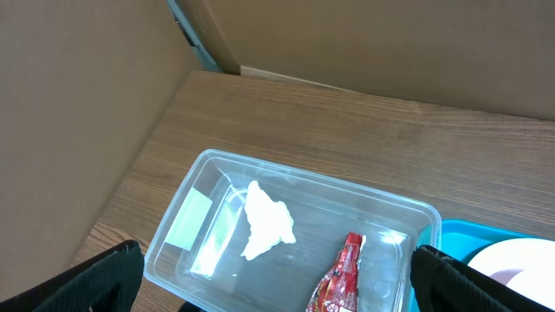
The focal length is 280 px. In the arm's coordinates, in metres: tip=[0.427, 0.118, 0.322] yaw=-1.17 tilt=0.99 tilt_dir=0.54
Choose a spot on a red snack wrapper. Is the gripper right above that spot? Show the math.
Red snack wrapper: pixel (334, 298)
Spot straight below the gripper: (326, 300)
Offset right in the image ≈ 0.009 m
Offset up in the image ≈ 0.001 m
Image right, in the arm's axes = (cos(yaw), sin(yaw)) = (cos(-1.17), sin(-1.17)) = (0.390, -0.921)
Image up, in the arm's axes = (-sin(yaw), cos(yaw)) = (0.921, 0.390)
Move = offset right × image right + offset up × image up = 0.009 × (0.390, -0.921) + 0.001 × (0.921, 0.390) = (0.004, -0.008) m
Target = tip + move = (0.427, 0.118) + (0.004, -0.008) = (0.431, 0.110) m
Distance to move = √(0.004² + (-0.008)²) = 0.009 m
Lined up (within 0.02 m)? 0.009 < 0.02, so yes
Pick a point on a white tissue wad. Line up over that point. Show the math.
White tissue wad: pixel (269, 217)
Spot straight below the gripper: (326, 300)
Offset right in the image ≈ -0.071 m
Offset up in the image ≈ 0.104 m
Image right, in the arm's axes = (cos(yaw), sin(yaw)) = (cos(-1.17), sin(-1.17)) = (0.390, -0.921)
Image up, in the arm's axes = (-sin(yaw), cos(yaw)) = (0.921, 0.390)
Move = offset right × image right + offset up × image up = -0.071 × (0.390, -0.921) + 0.104 × (0.921, 0.390) = (0.068, 0.106) m
Target = tip + move = (0.427, 0.118) + (0.068, 0.106) = (0.495, 0.224) m
Distance to move = √(0.068² + 0.106²) = 0.126 m
Lined up already (within 0.02 m)? 0.126 ≥ 0.02, so no
